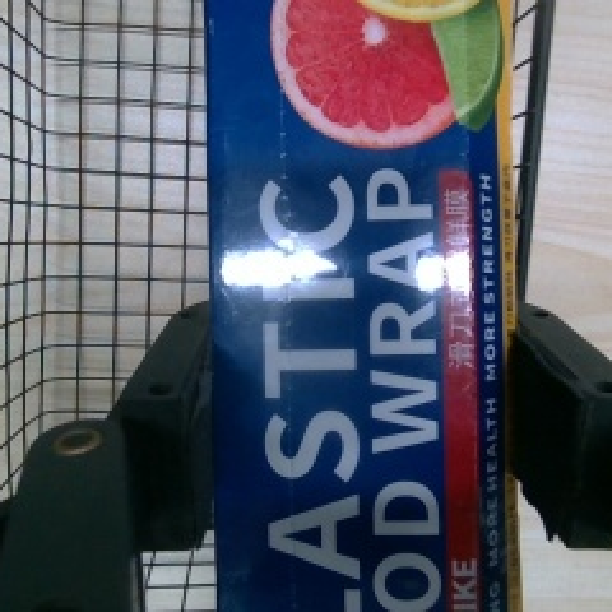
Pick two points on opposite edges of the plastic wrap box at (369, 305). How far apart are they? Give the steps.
True span ≈ 3.9 cm
Opposite edges: (212, 305), (511, 305)
Span in pixels = 511 - 212 = 299 px
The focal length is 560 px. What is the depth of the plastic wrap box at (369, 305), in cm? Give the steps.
Distance from the camera = focal length * true span / span in pixels = 560 * 3.9 / 299 = 7.3 cm
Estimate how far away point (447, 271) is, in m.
0.072
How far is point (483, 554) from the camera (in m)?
0.071
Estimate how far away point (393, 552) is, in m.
0.071
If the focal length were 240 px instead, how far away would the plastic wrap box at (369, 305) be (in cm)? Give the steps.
Distance from the camera = focal length * true span / span in pixels = 240 * 3.9 / 299 = 3.1 cm
